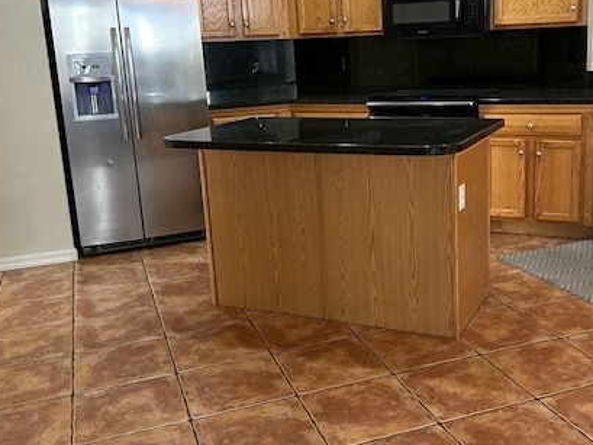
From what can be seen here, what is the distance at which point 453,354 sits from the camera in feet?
8.96

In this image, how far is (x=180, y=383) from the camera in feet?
8.83

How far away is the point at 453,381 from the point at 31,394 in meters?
1.62

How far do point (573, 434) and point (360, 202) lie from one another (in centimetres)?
126

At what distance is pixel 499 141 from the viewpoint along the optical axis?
413 cm

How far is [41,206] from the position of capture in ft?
14.1

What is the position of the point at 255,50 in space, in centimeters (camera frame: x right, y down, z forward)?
(-32, -136, 527)

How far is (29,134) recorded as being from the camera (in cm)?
416

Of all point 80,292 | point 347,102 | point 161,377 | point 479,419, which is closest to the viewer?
point 479,419

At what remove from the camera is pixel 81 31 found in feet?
13.5

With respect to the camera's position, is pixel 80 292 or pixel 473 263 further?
pixel 80 292

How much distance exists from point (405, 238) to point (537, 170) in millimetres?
1665

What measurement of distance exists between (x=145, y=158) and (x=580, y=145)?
8.97 feet

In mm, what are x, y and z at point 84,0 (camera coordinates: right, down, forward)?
(-1261, -1330, 4064)

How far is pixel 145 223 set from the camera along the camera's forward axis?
4.50m

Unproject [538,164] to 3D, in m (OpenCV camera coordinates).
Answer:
(1.52, -0.36, 4.08)

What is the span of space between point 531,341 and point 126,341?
1789 millimetres

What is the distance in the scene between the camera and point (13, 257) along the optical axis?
4.32 m

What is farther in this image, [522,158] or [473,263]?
[522,158]

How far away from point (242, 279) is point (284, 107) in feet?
5.79

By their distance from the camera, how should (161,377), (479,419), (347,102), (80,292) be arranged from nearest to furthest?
(479,419) < (161,377) < (80,292) < (347,102)

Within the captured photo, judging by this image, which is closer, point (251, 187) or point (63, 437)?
point (63, 437)

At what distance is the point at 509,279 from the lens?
139 inches
